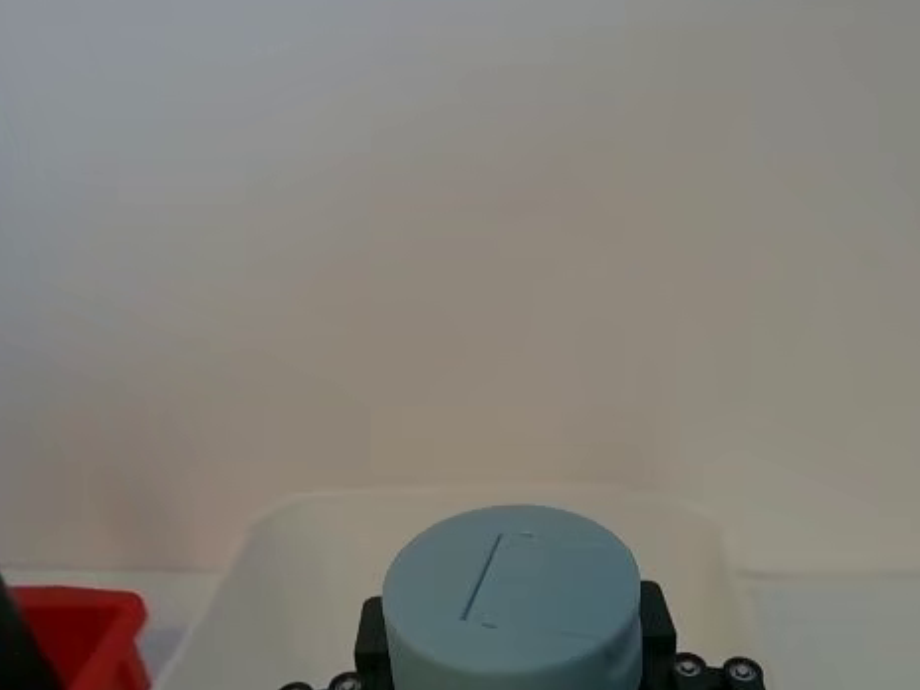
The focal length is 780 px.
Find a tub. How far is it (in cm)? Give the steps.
Location: (512, 597)
Edges: (389, 655), (642, 638)
Span in pixels = √((642 − 389)² + (655 − 638)²) = 254 px
Real span ≈ 4.2 cm
Depth = focal length × real span / span in pixels = 780 × 4.2 / 254 = 12.9 cm
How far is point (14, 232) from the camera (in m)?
0.39
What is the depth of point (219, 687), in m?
0.29
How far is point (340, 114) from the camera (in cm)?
34.4
